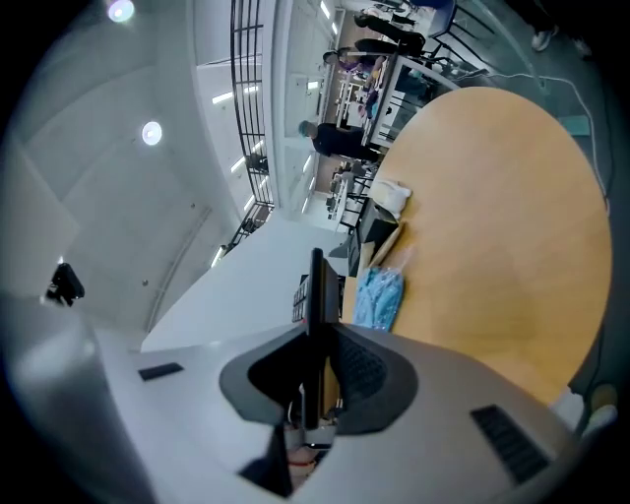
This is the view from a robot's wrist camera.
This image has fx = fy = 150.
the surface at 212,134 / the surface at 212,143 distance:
0.8 ft
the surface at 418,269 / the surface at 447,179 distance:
0.7 ft
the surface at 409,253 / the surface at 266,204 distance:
16.8 ft
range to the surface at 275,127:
8.6 ft
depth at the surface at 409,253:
1.1 ft
